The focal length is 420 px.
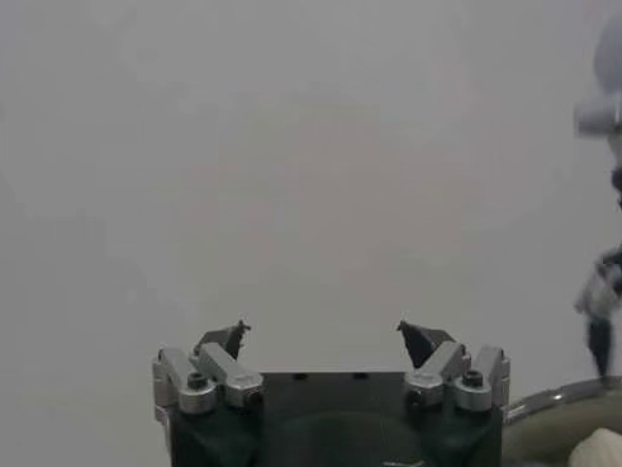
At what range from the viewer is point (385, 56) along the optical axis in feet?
2.127

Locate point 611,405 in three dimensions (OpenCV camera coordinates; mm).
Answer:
(312, 178, 435)

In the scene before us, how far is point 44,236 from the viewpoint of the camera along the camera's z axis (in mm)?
577

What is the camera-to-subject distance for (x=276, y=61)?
0.633 m

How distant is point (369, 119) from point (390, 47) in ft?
0.393

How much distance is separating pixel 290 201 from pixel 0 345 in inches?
17.97

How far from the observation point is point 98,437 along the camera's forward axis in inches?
22.89

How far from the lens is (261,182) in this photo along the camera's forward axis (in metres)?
0.619

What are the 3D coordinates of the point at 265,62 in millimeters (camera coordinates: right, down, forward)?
(-69, -258, 631)

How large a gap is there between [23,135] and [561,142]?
31.41 inches

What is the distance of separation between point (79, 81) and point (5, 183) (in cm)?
17.5

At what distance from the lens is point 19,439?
22.44 inches

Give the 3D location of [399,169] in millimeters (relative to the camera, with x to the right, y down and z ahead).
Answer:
(135, -97, 640)

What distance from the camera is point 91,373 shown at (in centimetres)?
58.6

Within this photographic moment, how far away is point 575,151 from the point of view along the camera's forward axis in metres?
0.654

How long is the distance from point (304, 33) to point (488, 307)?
1.636 ft

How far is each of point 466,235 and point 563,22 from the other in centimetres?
36.8

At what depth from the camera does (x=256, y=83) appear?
0.628m
